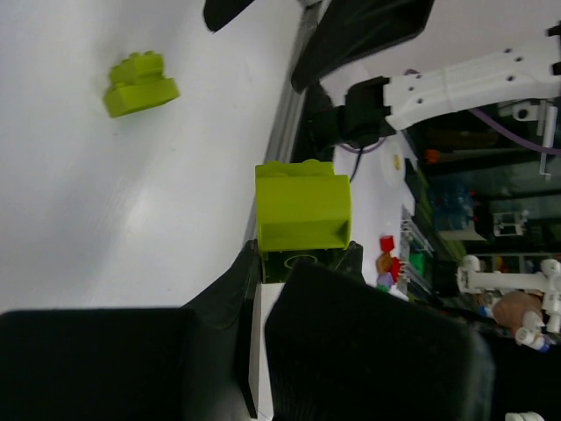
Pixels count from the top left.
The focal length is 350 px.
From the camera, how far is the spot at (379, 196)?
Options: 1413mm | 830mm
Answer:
830mm
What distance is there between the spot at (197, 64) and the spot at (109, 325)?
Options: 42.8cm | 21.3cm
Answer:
42.8cm
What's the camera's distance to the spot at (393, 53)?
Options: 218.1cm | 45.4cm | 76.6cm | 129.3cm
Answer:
76.6cm
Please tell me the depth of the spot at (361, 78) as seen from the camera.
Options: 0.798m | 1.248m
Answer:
0.798m
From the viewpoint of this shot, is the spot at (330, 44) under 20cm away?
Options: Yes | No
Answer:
Yes
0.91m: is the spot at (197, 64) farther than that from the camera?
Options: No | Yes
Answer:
No
